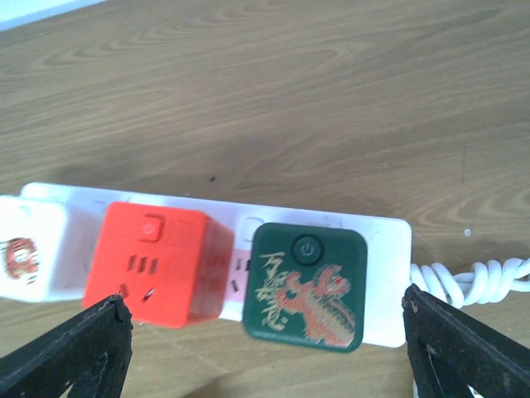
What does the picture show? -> White, red and dark green blocks sit on a white strip with a coiled white cord, on a wood-grain surface in front of a dark gripper.
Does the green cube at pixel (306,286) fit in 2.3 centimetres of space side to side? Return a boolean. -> False
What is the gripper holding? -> Nothing
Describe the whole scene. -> A white strip lies on a brown wood-grain surface with three blocks on it: a white one at the left, a red one next to it, and a dark green one with a red and gold design. A coiled white cord is at the strip's right end. Two dark gripper fingers reach in from the bottom corners.
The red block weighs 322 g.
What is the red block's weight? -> 322 g
